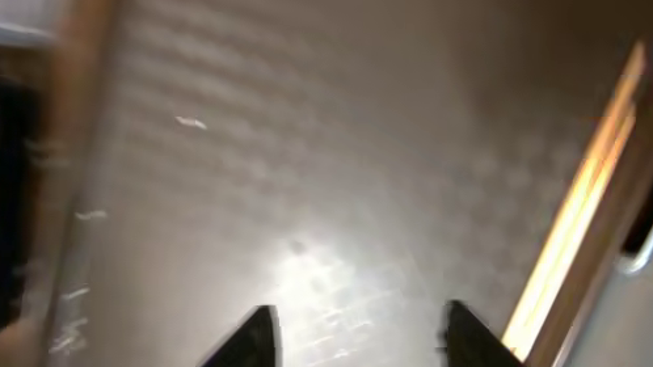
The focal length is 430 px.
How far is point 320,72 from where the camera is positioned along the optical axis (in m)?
0.230

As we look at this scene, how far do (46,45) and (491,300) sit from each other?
0.304 meters

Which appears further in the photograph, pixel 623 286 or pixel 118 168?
pixel 118 168

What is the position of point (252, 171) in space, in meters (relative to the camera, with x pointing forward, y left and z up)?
(0.248, 0.042, 0.007)

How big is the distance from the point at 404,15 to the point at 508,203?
110mm

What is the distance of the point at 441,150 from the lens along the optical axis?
0.715ft

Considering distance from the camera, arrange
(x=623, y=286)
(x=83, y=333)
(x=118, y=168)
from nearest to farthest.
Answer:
1. (x=623, y=286)
2. (x=118, y=168)
3. (x=83, y=333)

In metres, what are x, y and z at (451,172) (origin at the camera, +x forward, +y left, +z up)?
(0.218, -0.066, 0.006)

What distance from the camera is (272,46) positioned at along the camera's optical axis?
0.773 ft

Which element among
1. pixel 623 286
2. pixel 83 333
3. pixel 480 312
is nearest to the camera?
pixel 623 286

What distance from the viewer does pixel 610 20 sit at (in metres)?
0.190

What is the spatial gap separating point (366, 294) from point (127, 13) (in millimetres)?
213

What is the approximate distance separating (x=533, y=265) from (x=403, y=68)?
4.81 inches

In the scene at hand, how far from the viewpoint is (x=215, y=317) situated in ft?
0.876

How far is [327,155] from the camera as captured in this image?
235mm

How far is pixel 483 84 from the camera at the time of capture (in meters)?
0.209

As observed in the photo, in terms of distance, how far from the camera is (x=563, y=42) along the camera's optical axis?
0.197 m

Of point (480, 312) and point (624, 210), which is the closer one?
point (624, 210)

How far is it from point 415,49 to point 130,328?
247 mm

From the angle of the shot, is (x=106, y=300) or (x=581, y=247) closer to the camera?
(x=581, y=247)

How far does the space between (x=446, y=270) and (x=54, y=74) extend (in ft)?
0.867

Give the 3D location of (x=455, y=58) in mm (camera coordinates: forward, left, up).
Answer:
(211, -66, 63)

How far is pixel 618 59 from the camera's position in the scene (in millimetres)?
191
